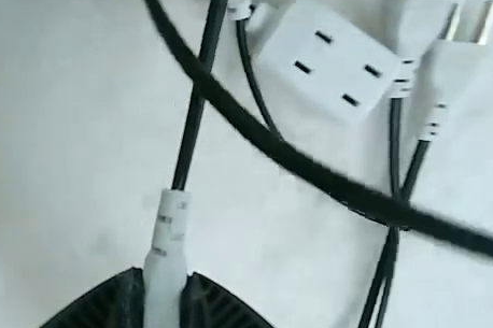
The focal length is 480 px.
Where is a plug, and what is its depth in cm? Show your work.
Location: (318, 52)
Endpoints: (276, 25), (380, 98)
Size in the image = √((380 - 276)² + (98 - 25)²) = 127 px
True size ≈ 4.6 cm
Depth = focal length · true size / size in the image = 480 · 4.6 / 127 = 17.4 cm
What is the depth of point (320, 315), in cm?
24.1
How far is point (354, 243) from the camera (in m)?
0.226
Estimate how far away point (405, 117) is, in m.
0.203
